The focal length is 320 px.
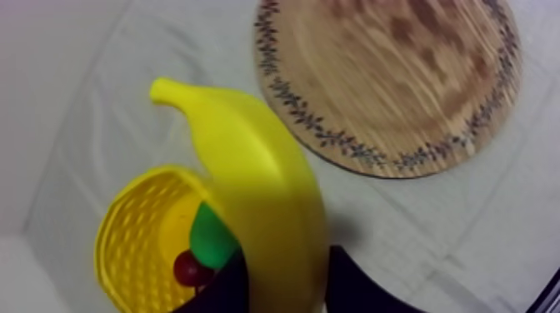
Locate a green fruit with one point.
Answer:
(210, 239)

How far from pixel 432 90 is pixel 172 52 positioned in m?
0.33

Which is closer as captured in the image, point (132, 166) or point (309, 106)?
point (309, 106)

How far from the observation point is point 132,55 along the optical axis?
0.43 m

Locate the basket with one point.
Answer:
(137, 242)

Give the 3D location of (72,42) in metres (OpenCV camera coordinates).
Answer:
(-0.331, -0.188, 0.414)

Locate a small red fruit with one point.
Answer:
(187, 269)

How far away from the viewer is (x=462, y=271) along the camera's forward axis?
0.31 metres

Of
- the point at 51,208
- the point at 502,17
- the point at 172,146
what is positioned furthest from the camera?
the point at 51,208

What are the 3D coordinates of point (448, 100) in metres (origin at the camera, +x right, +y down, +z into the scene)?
(0.184, -0.065, 0.312)

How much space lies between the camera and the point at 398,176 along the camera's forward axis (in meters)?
0.33

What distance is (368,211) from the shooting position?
0.35 m

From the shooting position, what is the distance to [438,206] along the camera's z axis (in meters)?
0.32

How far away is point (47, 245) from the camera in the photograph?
0.49 m

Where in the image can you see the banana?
(257,183)

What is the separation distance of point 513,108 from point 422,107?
11.6 centimetres

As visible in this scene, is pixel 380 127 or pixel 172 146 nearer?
pixel 380 127

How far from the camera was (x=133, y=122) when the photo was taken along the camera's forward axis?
43.1 cm

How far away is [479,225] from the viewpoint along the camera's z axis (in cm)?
30.8

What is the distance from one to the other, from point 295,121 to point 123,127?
0.26 metres

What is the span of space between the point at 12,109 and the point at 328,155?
0.48 m
